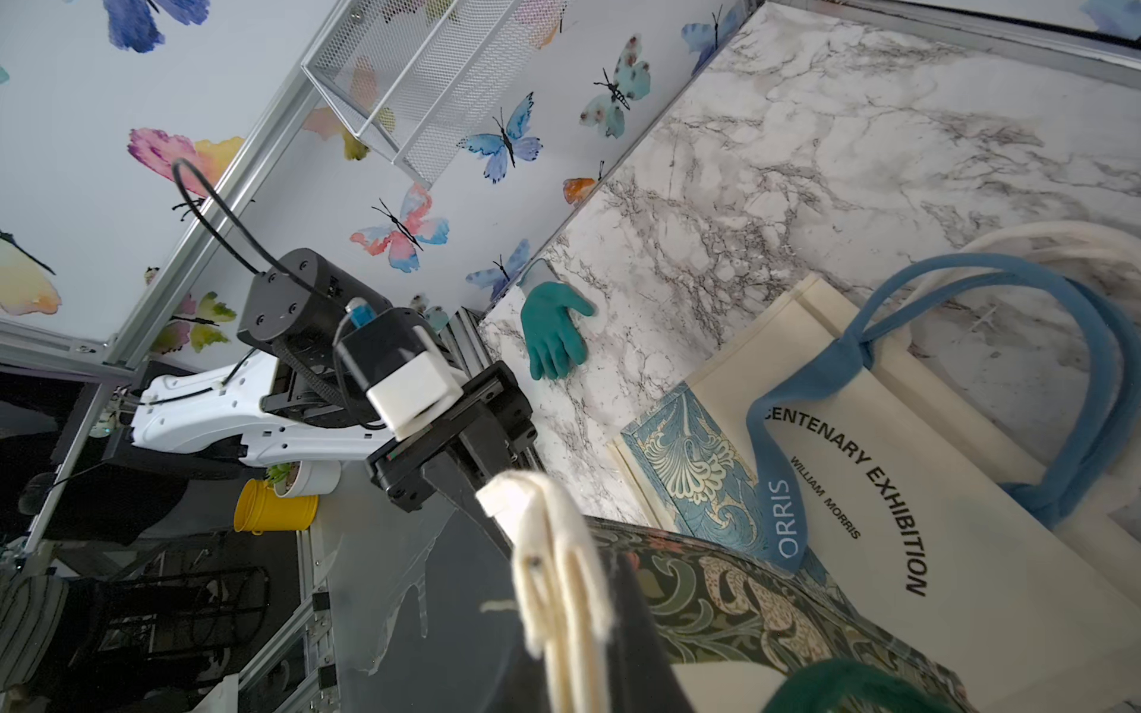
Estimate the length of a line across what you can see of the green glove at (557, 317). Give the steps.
Actual size ≈ 15.4 cm
Endpoints: (557, 282), (557, 378)
Apparent size = 378 - 282 = 96 px
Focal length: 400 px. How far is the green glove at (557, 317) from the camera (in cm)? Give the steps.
Distance from the camera = focal length * actual size / apparent size = 400 * 15.4 / 96 = 64.2 cm
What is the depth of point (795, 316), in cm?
43.5
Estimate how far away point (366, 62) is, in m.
0.471
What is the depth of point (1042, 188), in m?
0.379
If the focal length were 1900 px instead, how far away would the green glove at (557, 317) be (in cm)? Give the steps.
Distance from the camera = focal length * actual size / apparent size = 1900 * 15.4 / 96 = 304.8 cm
